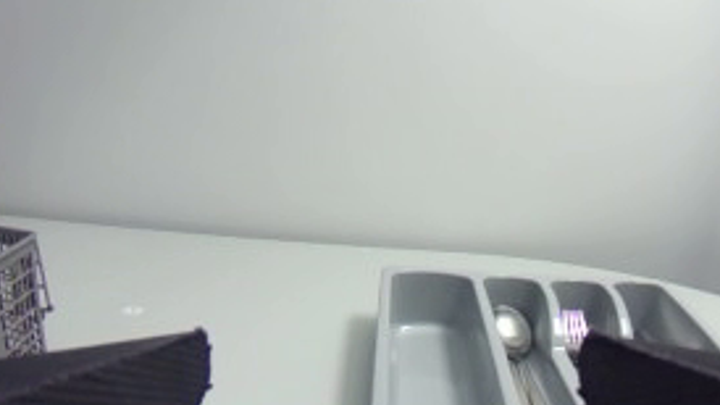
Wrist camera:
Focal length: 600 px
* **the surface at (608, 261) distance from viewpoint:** 81.6 centimeters
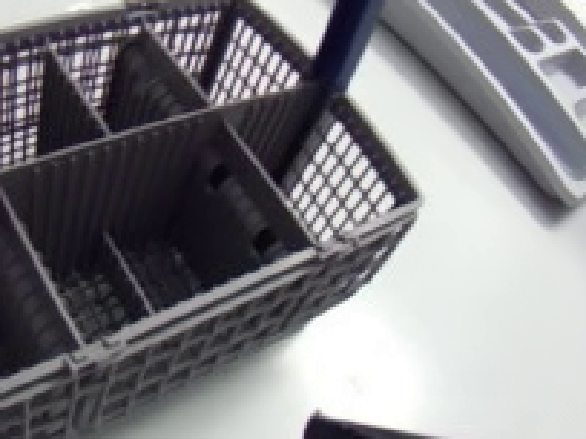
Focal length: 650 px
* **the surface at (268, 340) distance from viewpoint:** 31.9 centimeters
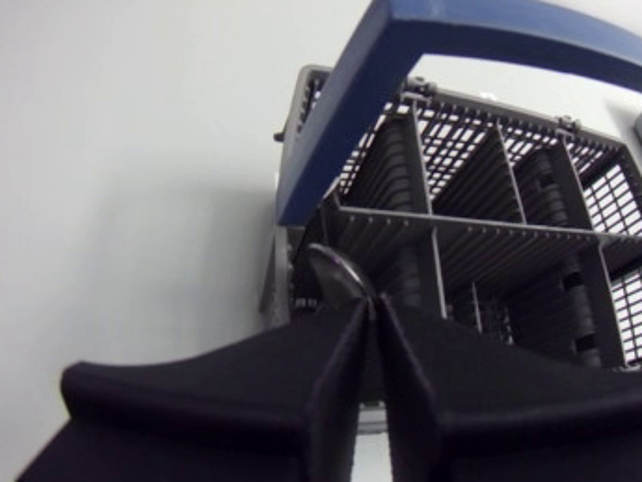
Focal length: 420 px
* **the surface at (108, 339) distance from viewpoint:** 22.2 centimeters
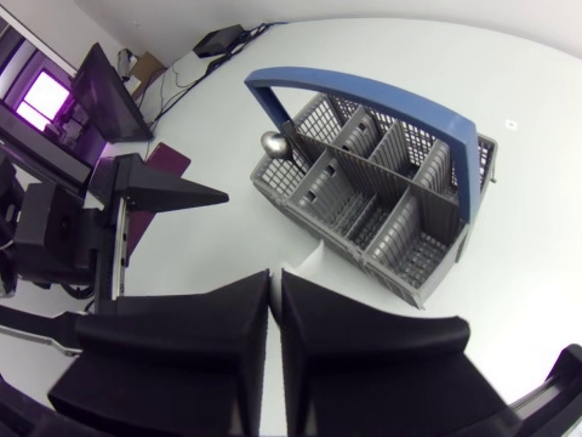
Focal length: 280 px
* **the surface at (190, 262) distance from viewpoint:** 47.2 centimeters
